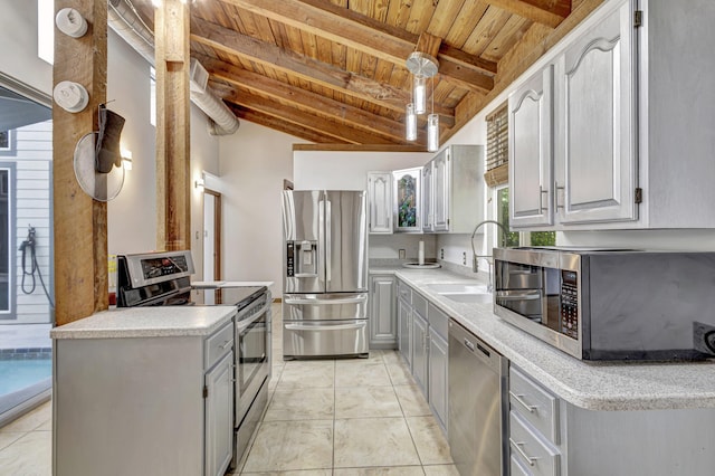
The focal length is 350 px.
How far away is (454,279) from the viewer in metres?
3.25

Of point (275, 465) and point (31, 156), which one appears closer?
point (275, 465)

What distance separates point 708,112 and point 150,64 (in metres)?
4.95

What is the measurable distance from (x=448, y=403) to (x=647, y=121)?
168 cm

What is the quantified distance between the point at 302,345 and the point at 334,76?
9.61 feet

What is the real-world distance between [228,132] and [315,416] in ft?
17.1

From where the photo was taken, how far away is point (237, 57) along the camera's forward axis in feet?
14.5

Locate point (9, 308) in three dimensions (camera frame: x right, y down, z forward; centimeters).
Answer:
(-277, 56, 282)

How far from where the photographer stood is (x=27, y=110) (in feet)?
9.07

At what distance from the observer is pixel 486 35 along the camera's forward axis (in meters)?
2.56

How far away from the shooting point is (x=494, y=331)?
151cm

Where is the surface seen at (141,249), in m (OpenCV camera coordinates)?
(-2.45, 0.13, 4.01)

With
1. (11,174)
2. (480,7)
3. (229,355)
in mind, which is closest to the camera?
(229,355)

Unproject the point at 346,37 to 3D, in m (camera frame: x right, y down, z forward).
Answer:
(-0.09, -1.65, 2.91)

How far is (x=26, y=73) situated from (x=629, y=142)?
367 cm

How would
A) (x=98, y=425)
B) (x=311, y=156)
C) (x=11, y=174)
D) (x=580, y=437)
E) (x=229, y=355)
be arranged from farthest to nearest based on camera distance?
1. (x=311, y=156)
2. (x=11, y=174)
3. (x=229, y=355)
4. (x=98, y=425)
5. (x=580, y=437)

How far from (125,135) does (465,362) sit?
12.9 ft

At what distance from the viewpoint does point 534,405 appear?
1.15 metres

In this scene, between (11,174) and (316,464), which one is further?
(11,174)

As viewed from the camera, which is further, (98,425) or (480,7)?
(480,7)

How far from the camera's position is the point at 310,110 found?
18.0 feet

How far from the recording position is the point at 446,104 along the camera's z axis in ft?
13.0

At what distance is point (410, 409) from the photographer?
8.79 feet
